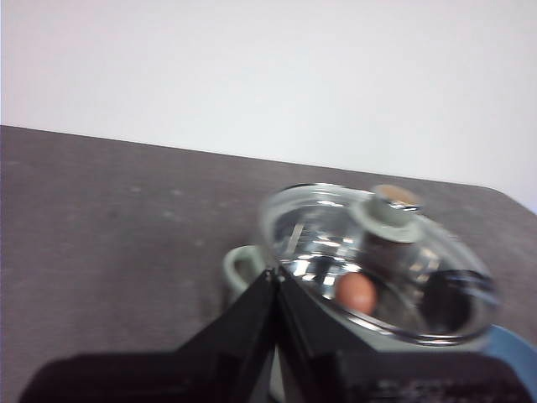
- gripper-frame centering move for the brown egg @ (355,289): 8.2 centimetres to the right, 14.7 centimetres down
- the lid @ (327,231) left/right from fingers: 6.4 centimetres to the right
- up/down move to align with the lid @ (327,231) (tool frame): 12.2 centimetres down
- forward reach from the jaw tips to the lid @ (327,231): 30.2 centimetres
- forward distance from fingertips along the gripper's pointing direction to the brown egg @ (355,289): 21.8 centimetres
